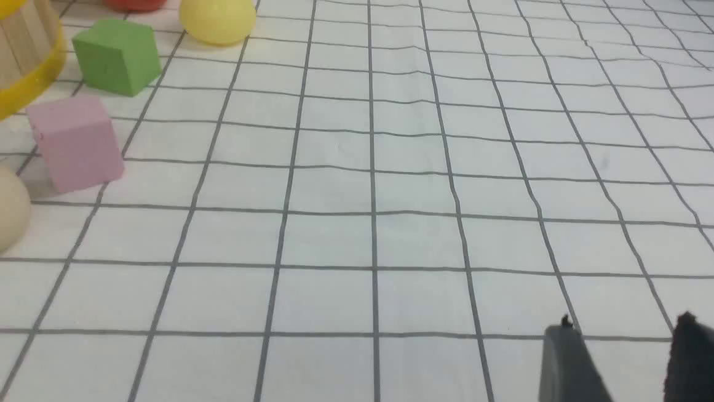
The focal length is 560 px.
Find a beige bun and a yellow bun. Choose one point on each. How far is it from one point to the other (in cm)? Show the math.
Beige bun: pixel (10, 209), depth ≈ 26.7 cm
Yellow bun: pixel (218, 19), depth ≈ 42.0 cm
Gap across the image ≈ 15.6 cm
Depth gap = 42.0 − 26.7 = 15.3 cm
Distance = √(gap across the image² + depth gap²) = √(15.6² + 15.3²) = 21.9 cm
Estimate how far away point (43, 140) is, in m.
0.286
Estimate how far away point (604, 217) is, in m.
0.341
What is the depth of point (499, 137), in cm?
39.1
